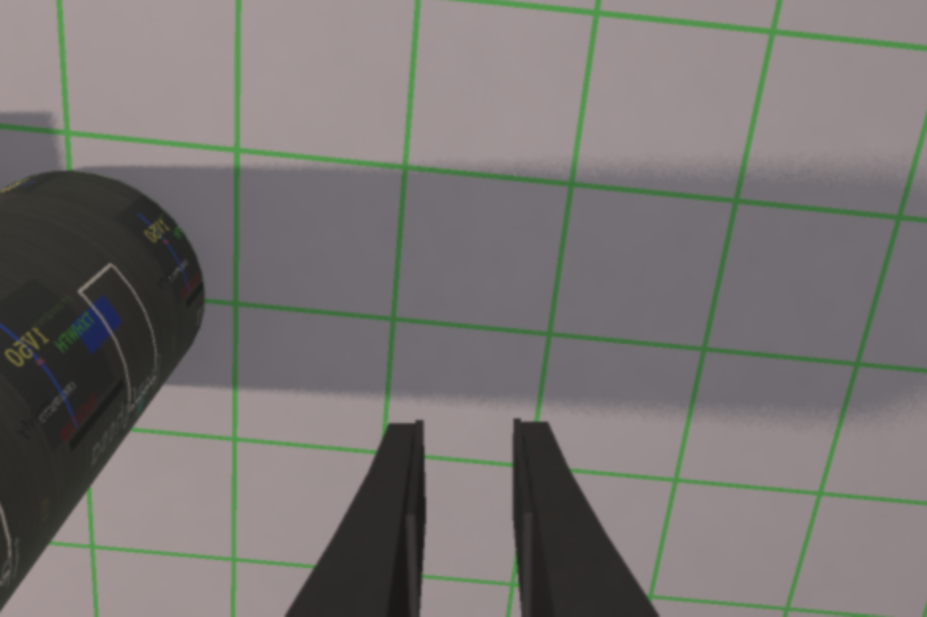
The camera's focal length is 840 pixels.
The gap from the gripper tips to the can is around ten centimetres.
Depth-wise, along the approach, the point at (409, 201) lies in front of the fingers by thirteen centimetres.
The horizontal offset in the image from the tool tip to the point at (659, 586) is six centimetres to the right.
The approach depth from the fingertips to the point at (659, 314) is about thirteen centimetres.
